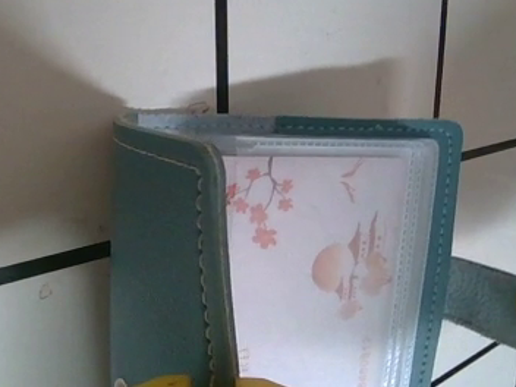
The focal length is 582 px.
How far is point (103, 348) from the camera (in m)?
0.142
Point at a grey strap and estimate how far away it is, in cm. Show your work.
Location: (484, 301)
Edges: (486, 338), (508, 273)
Span in pixels = √((508 − 486)² + (338 − 273)²) = 69 px
True span ≈ 2.2 cm
Distance = focal length × true span / span in pixels = 582 × 2.2 / 69 = 18.6 cm
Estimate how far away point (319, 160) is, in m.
0.140
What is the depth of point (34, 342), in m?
0.131
